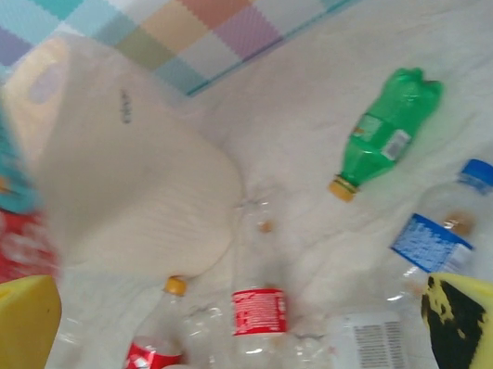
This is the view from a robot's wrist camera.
Q1. Scanning the photo bottom row first and moving up, which gets encountered earlier, the blue cap seen at (477,169) or the blue-capped bottle seen at (433,243)?
A1. the blue-capped bottle

Q2. Assuming grippers parked at each side edge of the image and the closer one picks things up, will the right gripper pick up the blue-capped bottle seen at (433,243)?
A2. yes

Q3. Going to the blue-capped bottle seen at (433,243) and then back again, does the gripper move rightward first, in the camera's view?
A3. yes

Q4. If the green bottle seen at (384,131) and the blue cap seen at (477,169) swapped places, which one would move rightward in the picture, the blue cap seen at (477,169) or the green bottle seen at (384,131)?
A4. the green bottle

Q5. If the gripper slid straight sideways into the green bottle seen at (384,131), which side of the green bottle seen at (384,131), as the camera sees it, would take the hit, right or left?
A5. left

